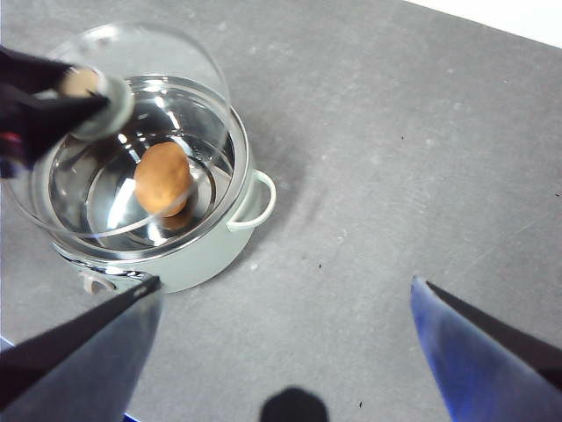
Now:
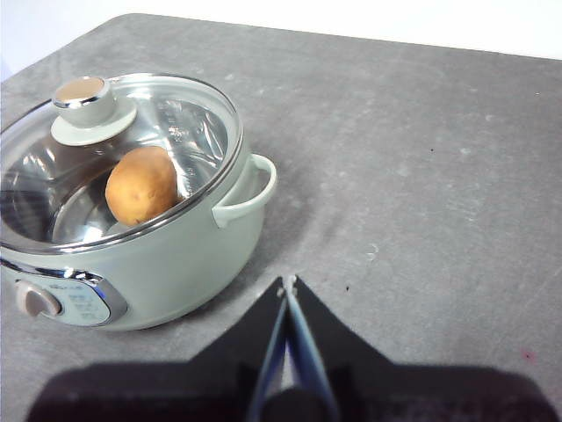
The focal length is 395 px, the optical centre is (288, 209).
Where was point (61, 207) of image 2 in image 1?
[88, 190]
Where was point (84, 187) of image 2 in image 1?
[103, 168]
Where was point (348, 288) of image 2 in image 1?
[320, 266]
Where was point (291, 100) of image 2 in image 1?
[283, 65]
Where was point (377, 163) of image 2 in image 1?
[354, 148]
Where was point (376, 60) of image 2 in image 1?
[367, 19]
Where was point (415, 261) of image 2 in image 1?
[373, 246]
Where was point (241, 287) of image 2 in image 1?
[239, 259]
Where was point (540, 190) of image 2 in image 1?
[480, 188]
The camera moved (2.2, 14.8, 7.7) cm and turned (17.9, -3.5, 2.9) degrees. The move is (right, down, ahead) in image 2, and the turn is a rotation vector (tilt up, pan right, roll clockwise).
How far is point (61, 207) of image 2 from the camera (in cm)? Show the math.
Match in image 1: (88, 190)
Lens distortion: small
Corrected for the turn = (88, 190) rotated by (-17.9, 3.5, -2.9) degrees = (113, 324)
Parallax in y = 324 - 207 = 117 px
Pixels from centre = 324 - 209 = 115 px
Depth = (focal length * move down - pixels from centre * move ahead) / parallax = (395 * 14.8 - 115 * 7.7) / 117 = (5846 - 885.5) / 117 = 4960.5 / 117 = 42.4 cm
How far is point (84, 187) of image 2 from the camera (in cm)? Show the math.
Match in image 1: (103, 168)
Lens distortion: small
Corrected for the turn = (103, 168) rotated by (-17.9, 3.5, -2.9) degrees = (130, 301)
Parallax in y = 301 - 187 = 114 px
Pixels from centre = 301 - 209 = 92 px
Depth = (focal length * move down - pixels from centre * move ahead) / parallax = (395 * 14.8 - 92 * 7.7) / 114 = (5846 - 708.4) / 114 = 5137.6 / 114 = 45.1 cm
